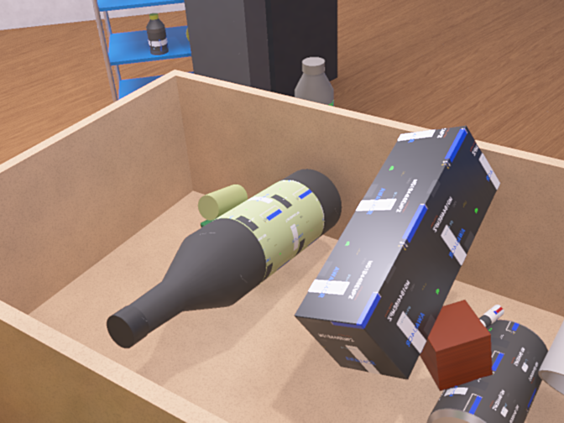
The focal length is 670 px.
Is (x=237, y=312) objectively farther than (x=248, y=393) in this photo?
Yes

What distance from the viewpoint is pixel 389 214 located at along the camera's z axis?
0.541 metres

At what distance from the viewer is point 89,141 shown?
72.7 centimetres

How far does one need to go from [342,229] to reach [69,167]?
31.4 centimetres

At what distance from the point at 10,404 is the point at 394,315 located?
326mm

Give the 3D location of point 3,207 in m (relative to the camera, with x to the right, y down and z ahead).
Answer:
(-0.272, -0.004, 0.657)

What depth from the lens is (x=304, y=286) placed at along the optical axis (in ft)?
2.419

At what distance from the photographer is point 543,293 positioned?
2.225 feet

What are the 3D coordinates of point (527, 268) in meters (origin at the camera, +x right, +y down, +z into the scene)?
(0.246, 0.058, 0.674)

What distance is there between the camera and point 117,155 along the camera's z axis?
2.525 ft

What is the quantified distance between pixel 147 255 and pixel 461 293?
1.187 feet

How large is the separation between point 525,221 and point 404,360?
22.9 centimetres

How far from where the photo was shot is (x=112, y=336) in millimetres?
537

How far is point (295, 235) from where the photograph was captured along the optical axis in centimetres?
66.5

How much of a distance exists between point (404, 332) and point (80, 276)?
16.53 inches

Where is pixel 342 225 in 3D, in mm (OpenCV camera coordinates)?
(71, 16, 786)

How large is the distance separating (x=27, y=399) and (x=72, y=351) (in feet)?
0.387

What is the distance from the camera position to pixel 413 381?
2.037ft

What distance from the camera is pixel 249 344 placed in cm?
67.0
